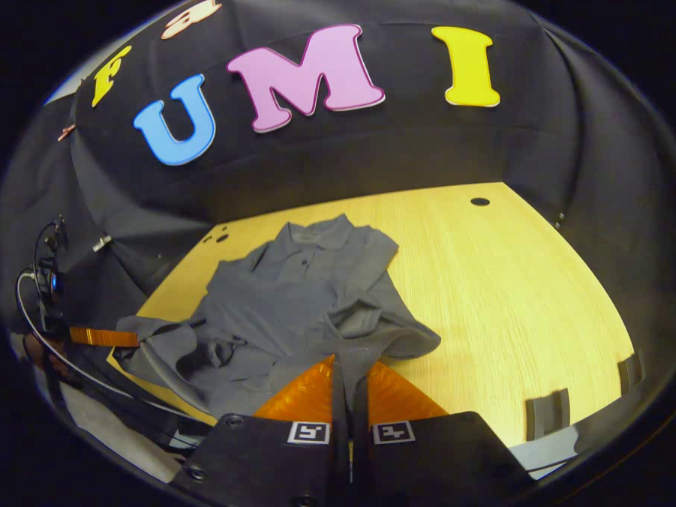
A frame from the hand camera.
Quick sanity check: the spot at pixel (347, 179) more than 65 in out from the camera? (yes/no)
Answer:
No
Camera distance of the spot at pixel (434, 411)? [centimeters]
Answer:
Approx. 7.3 cm
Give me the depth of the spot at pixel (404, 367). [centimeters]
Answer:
Approx. 24.6 cm
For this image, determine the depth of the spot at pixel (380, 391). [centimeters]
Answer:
Approx. 9.6 cm
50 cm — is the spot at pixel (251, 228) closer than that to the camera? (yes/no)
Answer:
No
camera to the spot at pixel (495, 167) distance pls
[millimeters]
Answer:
Approx. 581 mm
